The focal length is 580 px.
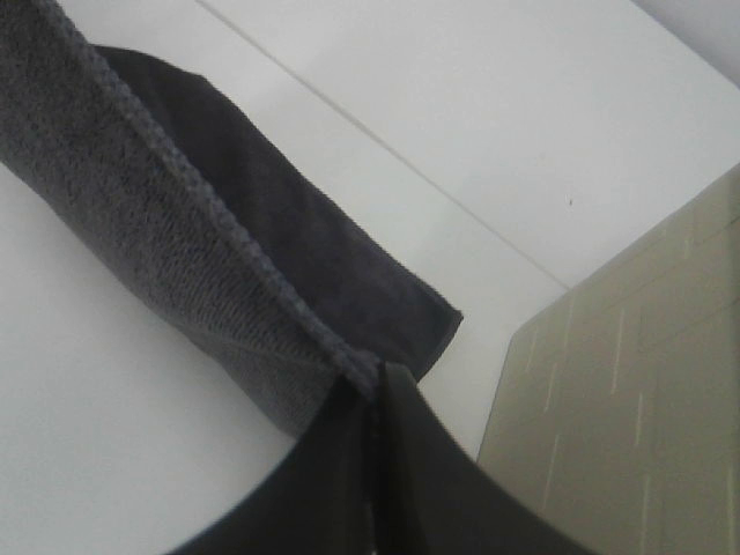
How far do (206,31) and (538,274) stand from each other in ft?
1.049

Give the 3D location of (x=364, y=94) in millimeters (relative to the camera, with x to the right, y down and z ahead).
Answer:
(-4, -136, 482)

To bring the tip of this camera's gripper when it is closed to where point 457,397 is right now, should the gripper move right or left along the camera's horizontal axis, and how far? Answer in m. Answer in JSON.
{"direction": "right", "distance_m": 0.056}

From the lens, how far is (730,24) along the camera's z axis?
2.717 feet

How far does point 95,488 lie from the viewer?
0.260m

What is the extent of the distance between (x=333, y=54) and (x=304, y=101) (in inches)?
2.63

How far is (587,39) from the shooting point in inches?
28.56

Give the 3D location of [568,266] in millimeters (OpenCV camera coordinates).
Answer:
(168, 8, 493)

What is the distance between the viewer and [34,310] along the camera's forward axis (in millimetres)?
286

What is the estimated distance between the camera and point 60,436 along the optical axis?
26.4 centimetres

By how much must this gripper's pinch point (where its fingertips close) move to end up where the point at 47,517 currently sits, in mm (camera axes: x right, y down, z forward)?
(-137, 79, 127)

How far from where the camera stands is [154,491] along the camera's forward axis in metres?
0.270

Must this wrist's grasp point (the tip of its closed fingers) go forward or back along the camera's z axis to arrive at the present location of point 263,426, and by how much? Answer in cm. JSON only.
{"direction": "forward", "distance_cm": 18.7}

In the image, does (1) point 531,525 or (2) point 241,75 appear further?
(2) point 241,75

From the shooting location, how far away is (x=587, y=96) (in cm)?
65.4

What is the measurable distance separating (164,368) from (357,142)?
234mm

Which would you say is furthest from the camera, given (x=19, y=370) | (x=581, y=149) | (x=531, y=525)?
(x=581, y=149)

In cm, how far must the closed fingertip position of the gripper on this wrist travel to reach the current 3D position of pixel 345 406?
2.5

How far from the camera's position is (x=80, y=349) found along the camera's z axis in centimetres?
28.6

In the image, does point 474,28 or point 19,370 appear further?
point 474,28

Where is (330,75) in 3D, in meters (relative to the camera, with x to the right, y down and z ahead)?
(-0.033, -0.149, 0.474)

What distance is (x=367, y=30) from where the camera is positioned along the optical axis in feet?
1.727

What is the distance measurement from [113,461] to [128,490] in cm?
1.5

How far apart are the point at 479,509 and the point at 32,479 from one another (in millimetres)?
250

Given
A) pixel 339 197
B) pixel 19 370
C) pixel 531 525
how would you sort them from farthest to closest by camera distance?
1. pixel 339 197
2. pixel 19 370
3. pixel 531 525

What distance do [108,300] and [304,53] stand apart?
0.267 meters
